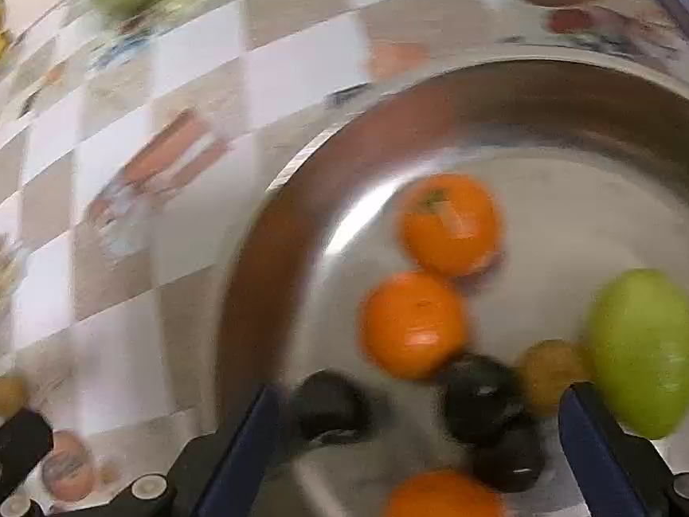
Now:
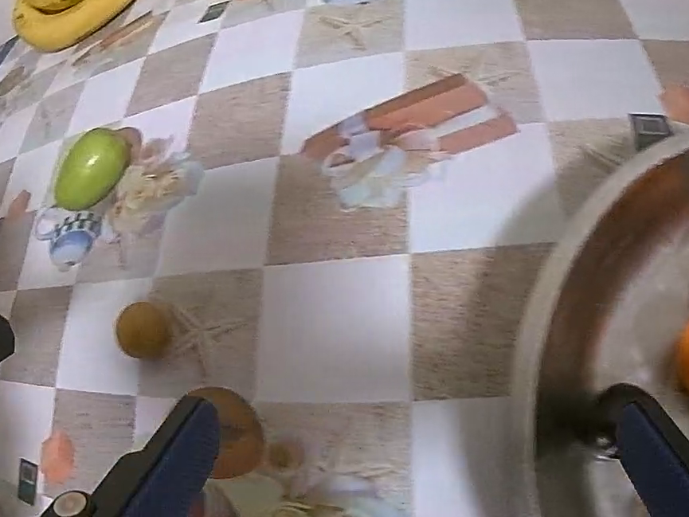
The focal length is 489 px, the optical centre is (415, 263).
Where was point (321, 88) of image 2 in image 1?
[94, 158]
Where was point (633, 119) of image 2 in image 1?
[334, 98]
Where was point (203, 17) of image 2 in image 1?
[22, 111]
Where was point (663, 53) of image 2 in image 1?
[380, 15]
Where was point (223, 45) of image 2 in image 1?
[34, 136]
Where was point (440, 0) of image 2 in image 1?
[182, 37]
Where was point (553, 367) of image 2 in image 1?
[236, 368]
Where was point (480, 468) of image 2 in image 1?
hidden
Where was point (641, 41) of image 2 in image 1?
[357, 11]
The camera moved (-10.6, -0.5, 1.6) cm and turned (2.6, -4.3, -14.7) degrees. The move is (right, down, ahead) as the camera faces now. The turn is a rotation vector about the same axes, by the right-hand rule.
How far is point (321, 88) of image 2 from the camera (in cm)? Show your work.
Same point in image 1: (94, 158)
Lens distortion: too large to triangulate
Depth ~ 25.3 cm
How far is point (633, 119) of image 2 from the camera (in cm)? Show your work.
Same point in image 1: (334, 98)
Lens distortion: too large to triangulate
Depth ~ 21.3 cm
